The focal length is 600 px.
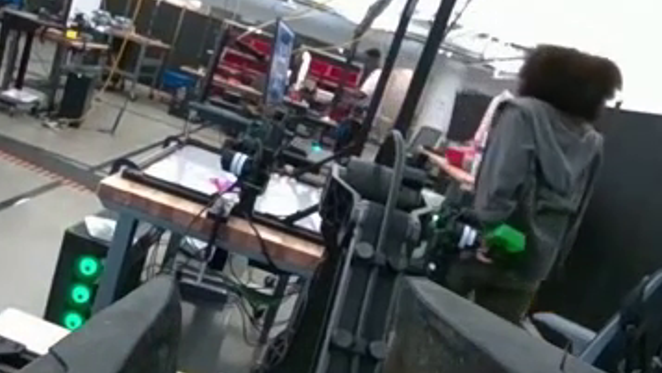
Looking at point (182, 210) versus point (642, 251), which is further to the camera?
point (642, 251)

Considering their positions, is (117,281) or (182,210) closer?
(182,210)

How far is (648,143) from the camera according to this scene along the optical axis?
3749mm

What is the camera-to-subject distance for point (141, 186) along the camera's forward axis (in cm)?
172.7

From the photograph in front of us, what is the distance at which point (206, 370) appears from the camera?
7.561 ft

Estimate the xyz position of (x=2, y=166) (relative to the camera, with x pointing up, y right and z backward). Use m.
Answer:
(0.148, -2.329, -3.975)

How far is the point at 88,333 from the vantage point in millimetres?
75

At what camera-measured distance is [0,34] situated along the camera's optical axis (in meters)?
5.103

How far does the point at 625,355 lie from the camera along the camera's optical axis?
1.821 meters

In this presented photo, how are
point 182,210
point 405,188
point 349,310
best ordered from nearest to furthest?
point 349,310 → point 405,188 → point 182,210

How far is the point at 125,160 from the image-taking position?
1.886 metres

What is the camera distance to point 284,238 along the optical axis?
1.714m

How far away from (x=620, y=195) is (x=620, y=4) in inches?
73.30

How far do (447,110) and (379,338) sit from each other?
500.8 centimetres

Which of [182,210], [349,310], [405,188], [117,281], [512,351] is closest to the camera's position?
[512,351]

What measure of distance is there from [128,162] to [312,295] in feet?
4.850

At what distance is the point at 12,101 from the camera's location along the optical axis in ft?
16.967

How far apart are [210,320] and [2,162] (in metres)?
2.416

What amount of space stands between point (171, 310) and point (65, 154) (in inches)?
198.35

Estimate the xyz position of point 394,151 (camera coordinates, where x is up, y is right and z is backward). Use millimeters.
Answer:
(30, 51, -530)

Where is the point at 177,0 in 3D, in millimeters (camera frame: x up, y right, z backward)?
(1681, -1404, -5344)

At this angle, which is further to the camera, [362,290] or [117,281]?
[117,281]

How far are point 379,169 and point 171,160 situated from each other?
168.1cm
